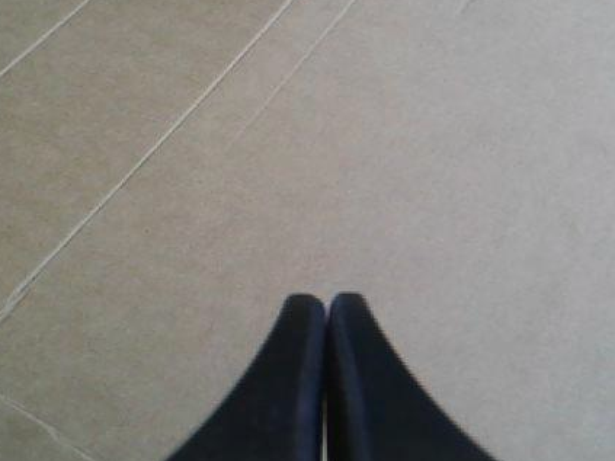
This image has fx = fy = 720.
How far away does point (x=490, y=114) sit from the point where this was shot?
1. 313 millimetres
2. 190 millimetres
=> 1. 313 millimetres
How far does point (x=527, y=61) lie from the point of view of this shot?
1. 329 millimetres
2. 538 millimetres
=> 1. 329 millimetres
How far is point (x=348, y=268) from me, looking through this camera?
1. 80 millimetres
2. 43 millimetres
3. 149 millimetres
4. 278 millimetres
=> 4. 278 millimetres
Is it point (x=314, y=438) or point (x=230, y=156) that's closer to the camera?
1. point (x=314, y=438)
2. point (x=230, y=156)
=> 1. point (x=314, y=438)
